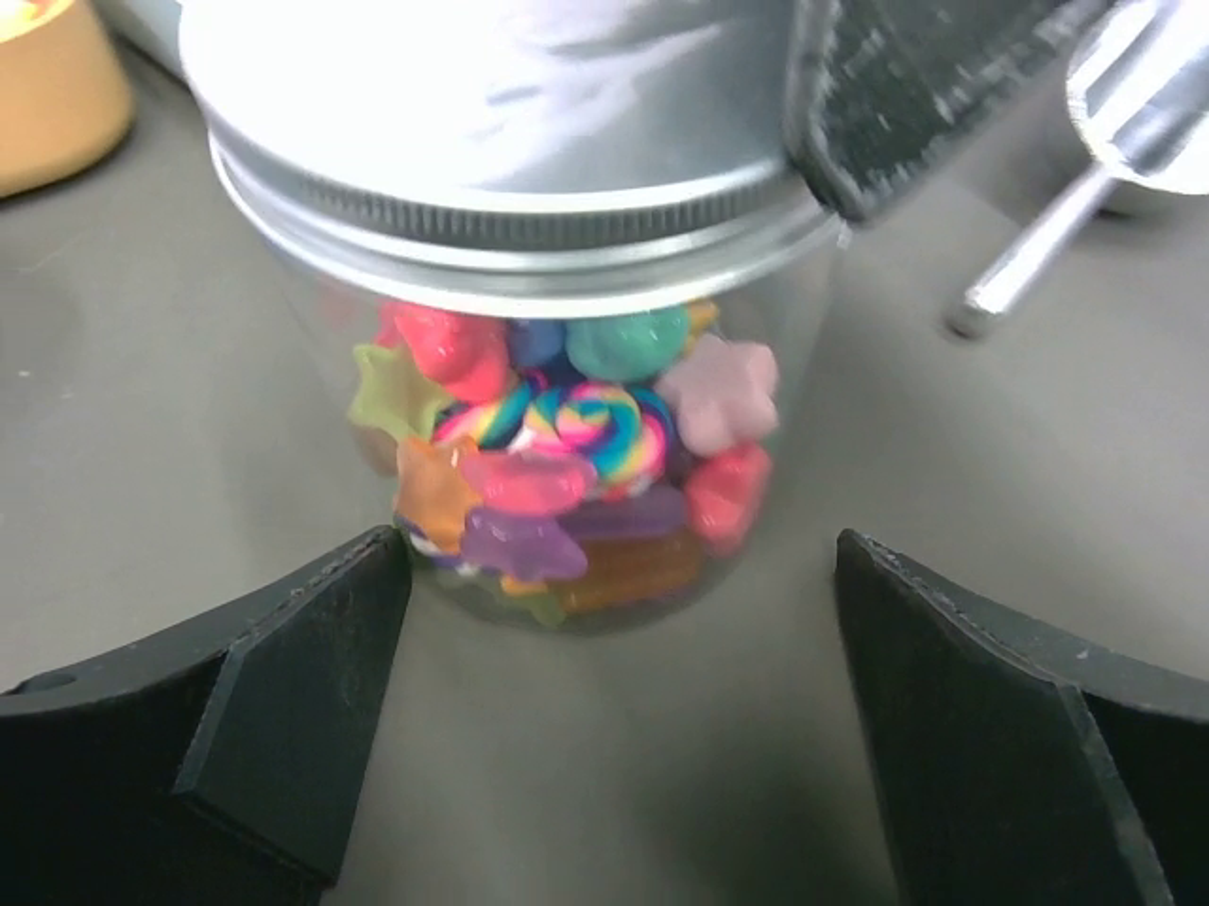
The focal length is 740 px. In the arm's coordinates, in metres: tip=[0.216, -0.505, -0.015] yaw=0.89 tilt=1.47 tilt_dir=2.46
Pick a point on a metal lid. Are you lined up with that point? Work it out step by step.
Metal lid: at (531, 159)
Going straight down, the gripper lands at: (618, 549)
Offset right in the picture: about -0.009 m
Offset up in the picture: about -0.002 m
Picture right, in the arm's axes = (cos(yaw), sin(yaw)) = (cos(0.89), sin(0.89)) = (0.629, 0.777)
Picture up, in the arm's axes = (-sin(yaw), cos(yaw)) = (-0.777, 0.629)
Move = offset right * picture right + offset up * picture up = -0.009 * (0.629, 0.777) + (-0.002) * (-0.777, 0.629) = (-0.004, -0.008) m
New position = tip + move = (0.216, -0.505) + (-0.004, -0.008) = (0.212, -0.513) m
Length of the move = sqrt((-0.004)^2 + (-0.008)^2) = 0.009 m
Lined up (within 0.02 m)? 0.009 < 0.02, so yes
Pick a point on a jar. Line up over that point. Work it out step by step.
Jar: at (539, 218)
Going straight down, the gripper lands at: (618, 549)
Offset right in the picture: about -0.007 m
Offset up in the picture: about -0.008 m (measured parallel to the ground, though from here the point appears above the landing spot)
Picture right, in the arm's axes = (cos(yaw), sin(yaw)) = (cos(0.89), sin(0.89)) = (0.629, 0.777)
Picture up, in the arm's axes = (-sin(yaw), cos(yaw)) = (-0.777, 0.629)
Move = offset right * picture right + offset up * picture up = -0.007 * (0.629, 0.777) + (-0.008) * (-0.777, 0.629) = (0.002, -0.010) m
New position = tip + move = (0.216, -0.505) + (0.002, -0.010) = (0.218, -0.515) m
Length of the move = sqrt(0.002^2 + (-0.010)^2) = 0.010 m
Lined up to begin with (within 0.02 m)? 0.010 < 0.02, so yes
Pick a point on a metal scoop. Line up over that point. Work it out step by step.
Metal scoop: at (1140, 70)
Going straight down, the gripper lands at: (618, 549)
Offset right in the picture: about 0.140 m
Offset up in the picture: about 0.129 m
Picture right, in the arm's axes = (cos(yaw), sin(yaw)) = (cos(0.89), sin(0.89)) = (0.629, 0.777)
Picture up, in the arm's axes = (-sin(yaw), cos(yaw)) = (-0.777, 0.629)
Move = offset right * picture right + offset up * picture up = 0.140 * (0.629, 0.777) + 0.129 * (-0.777, 0.629) = (-0.012, 0.190) m
New position = tip + move = (0.216, -0.505) + (-0.012, 0.190) = (0.204, -0.315) m
Length of the move = sqrt((-0.012)^2 + 0.190^2) = 0.190 m
Lined up to begin with (within 0.02 m)? 0.190 >= 0.02, so no
